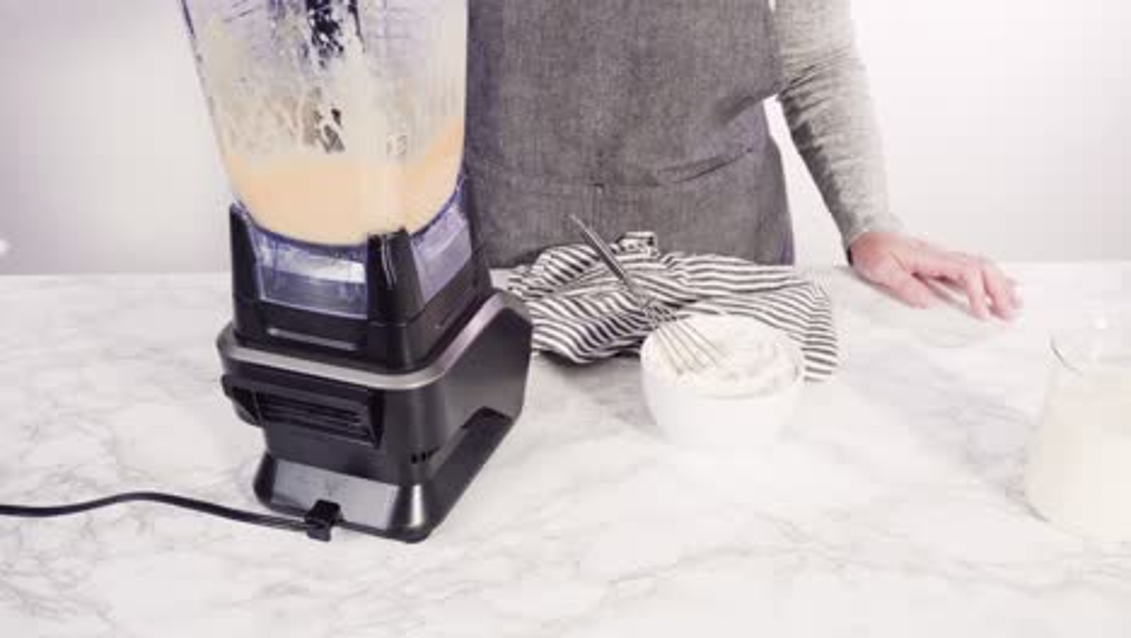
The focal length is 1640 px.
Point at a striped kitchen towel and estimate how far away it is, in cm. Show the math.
Pixel: (673, 283)
Opposite edges: (511, 291), (832, 312)
Apparent size = √((832 - 511)² + (312 - 291)²) = 322 px
Real size ≈ 28.4 cm
Distance from the camera = focal length · real size / apparent size = 1640 · 28.4 / 322 = 144.6 cm
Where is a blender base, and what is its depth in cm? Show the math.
Pixel: (380, 496)
Opposite edges: (267, 506), (501, 441)
Apparent size = √((501 - 267)² + (506 - 441)²) = 243 px
Real size ≈ 18.5 cm
Distance from the camera = focal length · real size / apparent size = 1640 · 18.5 / 243 = 124.9 cm
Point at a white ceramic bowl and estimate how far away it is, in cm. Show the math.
Pixel: (716, 407)
Opposite edges: (646, 397), (801, 390)
Apparent size = √((801 - 646)² + (397 - 390)²) = 155 px
Real size ≈ 12.2 cm
Distance from the camera = focal length · real size / apparent size = 1640 · 12.2 / 155 = 129.1 cm
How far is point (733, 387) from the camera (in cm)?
129.8
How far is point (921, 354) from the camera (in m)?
1.441
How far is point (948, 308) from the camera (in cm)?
151.7
